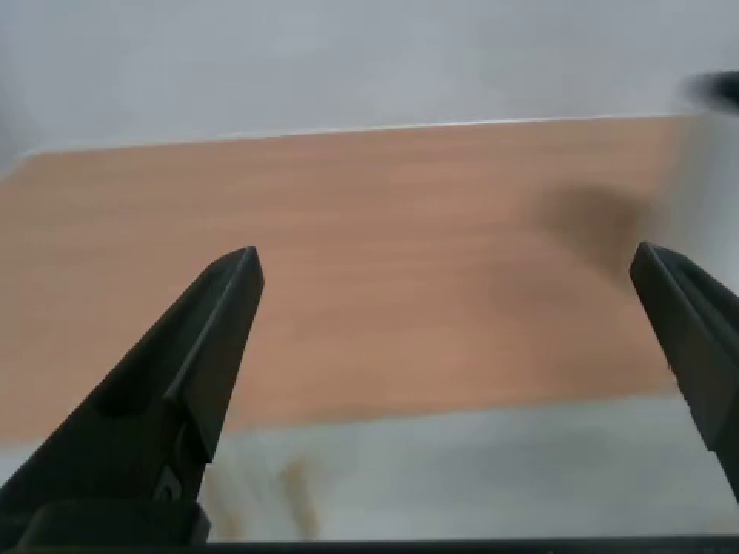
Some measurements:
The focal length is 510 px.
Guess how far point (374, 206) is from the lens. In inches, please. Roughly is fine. Point (374, 206) sits about 26 inches away.
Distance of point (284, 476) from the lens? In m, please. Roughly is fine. Somewhere near 0.47 metres.
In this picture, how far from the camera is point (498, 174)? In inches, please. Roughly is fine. It's 29 inches away.
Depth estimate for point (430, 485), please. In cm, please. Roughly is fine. 50 centimetres from the camera.
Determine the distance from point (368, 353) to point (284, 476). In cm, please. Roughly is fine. About 14 centimetres apart.
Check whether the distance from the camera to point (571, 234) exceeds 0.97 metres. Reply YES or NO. NO
